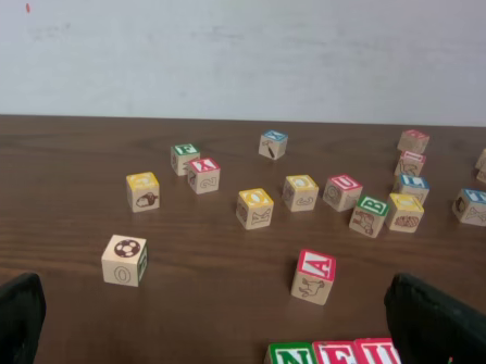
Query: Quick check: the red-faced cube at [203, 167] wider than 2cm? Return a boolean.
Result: True
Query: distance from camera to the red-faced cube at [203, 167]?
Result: About 42.1cm.
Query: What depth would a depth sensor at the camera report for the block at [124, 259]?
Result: About 28.6cm.
